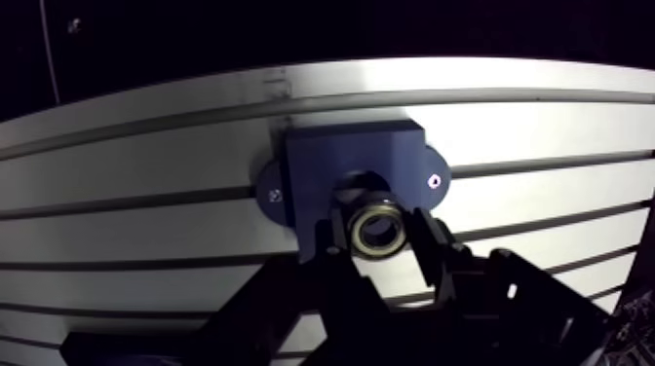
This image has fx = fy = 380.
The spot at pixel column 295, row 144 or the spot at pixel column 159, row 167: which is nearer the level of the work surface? The one that's lower is the spot at pixel column 159, row 167.
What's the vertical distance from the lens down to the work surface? The lens's height over the work surface is 213 mm.
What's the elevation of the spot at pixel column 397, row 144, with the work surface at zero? Relative to the work surface, the height of the spot at pixel column 397, row 144 is 24 mm.
